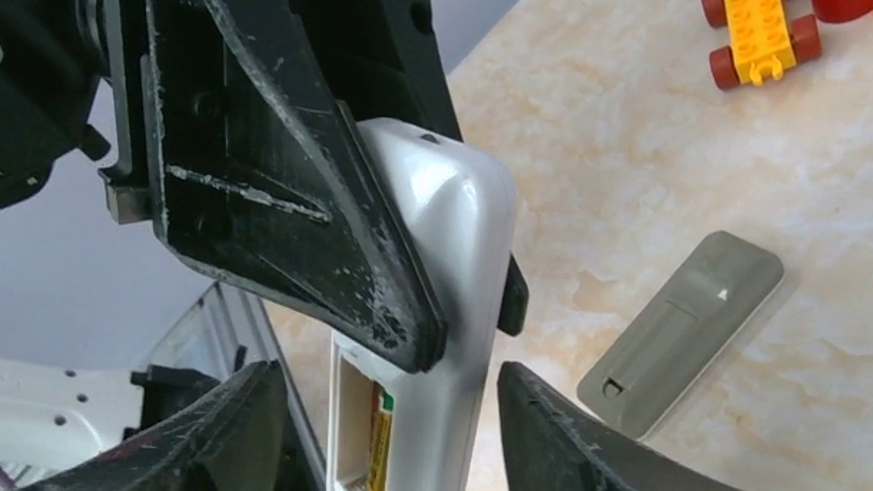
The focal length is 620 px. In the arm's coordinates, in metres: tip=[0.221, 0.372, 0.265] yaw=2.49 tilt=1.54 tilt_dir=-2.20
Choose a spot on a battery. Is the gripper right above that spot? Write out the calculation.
Battery: pixel (382, 404)
Where the gripper would land: (385, 375)
Gap right in the picture: about -0.006 m
Gap up in the picture: about -0.003 m
Picture right, in the arm's axes = (cos(yaw), sin(yaw)) = (cos(2.49), sin(2.49)) = (-0.795, 0.606)
Picture up, in the arm's axes = (-sin(yaw), cos(yaw)) = (-0.606, -0.795)
Move = gap right * picture right + gap up * picture up = -0.006 * (-0.795, 0.606) + (-0.003) * (-0.606, -0.795) = (0.007, -0.001) m
Target = tip + move = (0.221, 0.372) + (0.007, -0.001) = (0.228, 0.371) m
Distance to move = sqrt(0.007^2 + (-0.001)^2) = 0.007 m
Lined up (within 0.02 m)? 0.007 < 0.02, so yes
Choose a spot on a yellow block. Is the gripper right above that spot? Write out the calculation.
Yellow block: pixel (762, 49)
Where the gripper would land: (385, 375)
Gap right in the picture: about 0.140 m
Gap up in the picture: about 0.284 m
Picture right, in the arm's axes = (cos(yaw), sin(yaw)) = (cos(2.49), sin(2.49)) = (-0.795, 0.606)
Picture up, in the arm's axes = (-sin(yaw), cos(yaw)) = (-0.606, -0.795)
Move = gap right * picture right + gap up * picture up = 0.140 * (-0.795, 0.606) + 0.284 * (-0.606, -0.795) = (-0.283, -0.141) m
Target = tip + move = (0.221, 0.372) + (-0.283, -0.141) = (-0.062, 0.231) m
Distance to move = sqrt((-0.283)^2 + (-0.141)^2) = 0.316 m
Lined up (within 0.02 m)? 0.316 >= 0.02, so no
